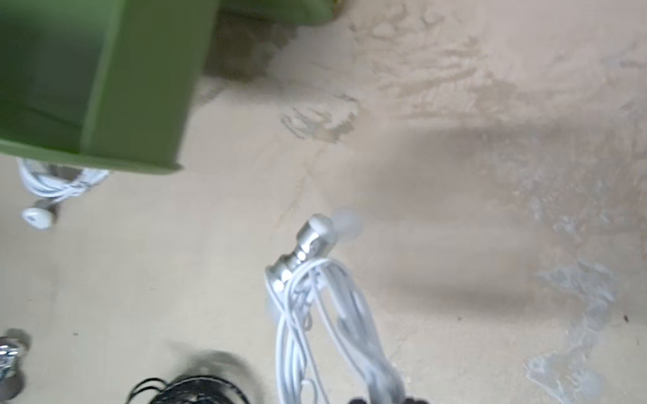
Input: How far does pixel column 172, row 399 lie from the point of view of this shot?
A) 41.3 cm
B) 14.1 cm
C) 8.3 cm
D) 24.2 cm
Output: D
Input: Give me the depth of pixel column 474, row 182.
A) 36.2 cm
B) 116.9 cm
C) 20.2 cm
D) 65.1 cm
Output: C
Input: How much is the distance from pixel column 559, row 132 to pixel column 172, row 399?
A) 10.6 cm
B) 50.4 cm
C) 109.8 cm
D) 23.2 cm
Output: D
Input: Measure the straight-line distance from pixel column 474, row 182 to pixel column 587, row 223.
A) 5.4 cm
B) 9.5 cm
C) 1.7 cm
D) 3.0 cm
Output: A
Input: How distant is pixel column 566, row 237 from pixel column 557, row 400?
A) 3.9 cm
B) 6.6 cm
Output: B
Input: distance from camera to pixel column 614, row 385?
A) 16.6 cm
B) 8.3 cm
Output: A
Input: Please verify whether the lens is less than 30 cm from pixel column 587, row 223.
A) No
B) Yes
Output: B
